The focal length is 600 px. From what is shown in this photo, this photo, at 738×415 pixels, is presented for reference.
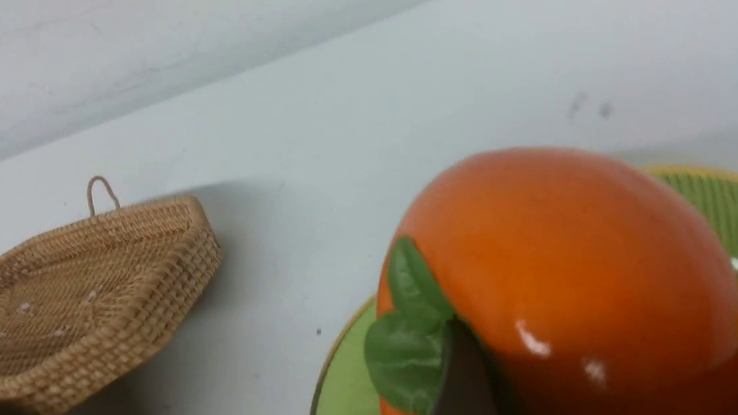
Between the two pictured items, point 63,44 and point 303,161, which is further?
point 63,44

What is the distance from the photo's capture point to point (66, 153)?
67.8 centimetres

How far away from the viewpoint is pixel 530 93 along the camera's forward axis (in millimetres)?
351

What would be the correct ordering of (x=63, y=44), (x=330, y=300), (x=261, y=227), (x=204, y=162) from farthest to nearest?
(x=63, y=44) > (x=204, y=162) > (x=261, y=227) > (x=330, y=300)

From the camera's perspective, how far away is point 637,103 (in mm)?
310

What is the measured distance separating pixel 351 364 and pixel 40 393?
0.170 m

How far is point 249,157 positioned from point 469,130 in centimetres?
19.3

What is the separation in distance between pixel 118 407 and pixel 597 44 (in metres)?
0.387

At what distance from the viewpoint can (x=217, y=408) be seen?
36.6 cm

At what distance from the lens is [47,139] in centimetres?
71.1

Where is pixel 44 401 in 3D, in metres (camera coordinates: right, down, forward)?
(-0.171, 0.102, 0.318)

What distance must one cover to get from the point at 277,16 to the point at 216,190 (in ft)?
0.519

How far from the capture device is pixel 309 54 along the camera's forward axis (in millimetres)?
502

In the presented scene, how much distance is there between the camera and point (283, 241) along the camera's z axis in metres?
0.407

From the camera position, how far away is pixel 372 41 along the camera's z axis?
18.23 inches

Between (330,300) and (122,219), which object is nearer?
(330,300)

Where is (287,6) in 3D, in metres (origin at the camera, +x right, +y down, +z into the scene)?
(-0.067, -0.166, 0.503)

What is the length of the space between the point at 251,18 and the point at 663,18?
1.076 ft

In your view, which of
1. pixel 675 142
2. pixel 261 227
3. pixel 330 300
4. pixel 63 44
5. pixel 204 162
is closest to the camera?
pixel 675 142

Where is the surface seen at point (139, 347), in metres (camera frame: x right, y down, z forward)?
(-0.126, 0.077, 0.330)

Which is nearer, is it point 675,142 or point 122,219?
point 675,142

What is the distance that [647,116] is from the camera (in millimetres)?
303

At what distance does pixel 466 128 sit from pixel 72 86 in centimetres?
45.5
